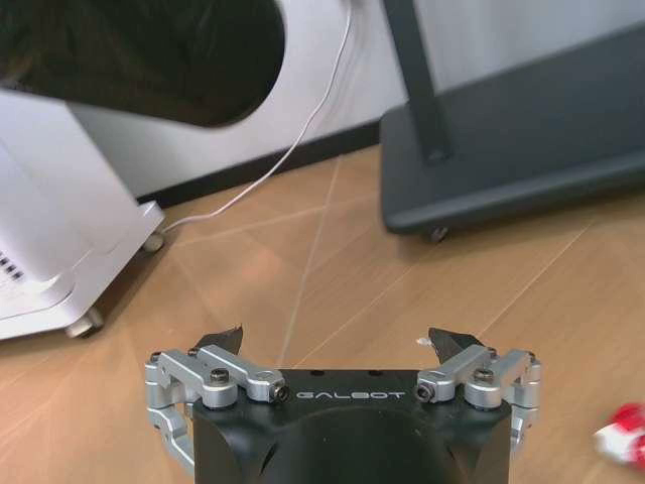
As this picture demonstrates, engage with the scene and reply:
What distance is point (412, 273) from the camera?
52.9 cm

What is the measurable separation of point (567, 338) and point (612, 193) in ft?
0.794

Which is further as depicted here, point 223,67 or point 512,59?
point 512,59

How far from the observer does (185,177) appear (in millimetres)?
1080

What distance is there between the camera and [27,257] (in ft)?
1.996

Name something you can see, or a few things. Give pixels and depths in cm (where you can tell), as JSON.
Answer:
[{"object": "white cable", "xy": [297, 142]}, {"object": "red-and-white scrap", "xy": [625, 439], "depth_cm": 27.7}]

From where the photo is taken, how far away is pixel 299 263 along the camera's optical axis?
0.656 metres

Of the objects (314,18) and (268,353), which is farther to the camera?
(314,18)

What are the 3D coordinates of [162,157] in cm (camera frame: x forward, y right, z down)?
(105.2, -41.6, -23.3)

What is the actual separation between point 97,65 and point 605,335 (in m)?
0.479

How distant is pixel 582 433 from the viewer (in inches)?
12.12

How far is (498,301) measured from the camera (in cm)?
43.8

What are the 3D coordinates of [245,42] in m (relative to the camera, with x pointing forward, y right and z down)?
(0.354, -0.066, -0.183)

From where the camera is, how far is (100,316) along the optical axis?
2.532 feet

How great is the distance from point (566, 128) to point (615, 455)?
1.270 feet

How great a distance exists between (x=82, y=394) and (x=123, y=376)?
71 millimetres

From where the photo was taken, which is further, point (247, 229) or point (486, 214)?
point (247, 229)

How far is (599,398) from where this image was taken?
0.323 meters
